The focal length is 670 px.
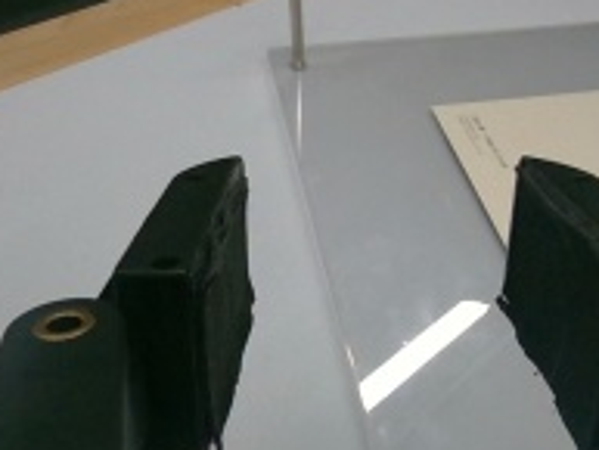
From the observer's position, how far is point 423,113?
32.3 cm

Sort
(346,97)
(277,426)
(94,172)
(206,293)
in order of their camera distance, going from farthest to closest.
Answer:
1. (346,97)
2. (94,172)
3. (277,426)
4. (206,293)

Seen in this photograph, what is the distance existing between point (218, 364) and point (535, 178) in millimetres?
54

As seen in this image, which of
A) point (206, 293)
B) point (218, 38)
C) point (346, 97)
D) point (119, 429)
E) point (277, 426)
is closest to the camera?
point (119, 429)

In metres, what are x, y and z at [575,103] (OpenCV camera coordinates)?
(0.137, -0.060, 0.327)

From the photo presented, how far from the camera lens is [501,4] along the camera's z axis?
413mm

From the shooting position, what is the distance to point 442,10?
1.331 ft

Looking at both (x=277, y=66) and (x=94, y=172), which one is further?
(x=277, y=66)

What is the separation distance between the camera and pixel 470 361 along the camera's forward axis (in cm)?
21.3

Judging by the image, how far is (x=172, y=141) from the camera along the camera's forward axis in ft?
1.01

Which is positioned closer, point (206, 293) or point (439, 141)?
point (206, 293)

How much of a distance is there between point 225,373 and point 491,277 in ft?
0.56

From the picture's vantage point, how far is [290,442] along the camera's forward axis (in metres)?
0.19

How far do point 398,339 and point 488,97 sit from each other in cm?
16.3

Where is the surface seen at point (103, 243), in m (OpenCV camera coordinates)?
(-0.073, 0.007, 0.259)

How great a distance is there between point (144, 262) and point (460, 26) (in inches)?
13.89

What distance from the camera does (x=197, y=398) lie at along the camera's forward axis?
8.3cm

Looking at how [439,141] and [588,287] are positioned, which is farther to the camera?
[439,141]

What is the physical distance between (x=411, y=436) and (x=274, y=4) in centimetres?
29.9

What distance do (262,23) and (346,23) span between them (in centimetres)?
4.9

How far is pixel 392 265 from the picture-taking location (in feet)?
0.81

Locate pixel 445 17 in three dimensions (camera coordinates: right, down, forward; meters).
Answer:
(0.088, -0.124, 0.401)

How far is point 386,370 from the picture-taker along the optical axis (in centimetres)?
21.2
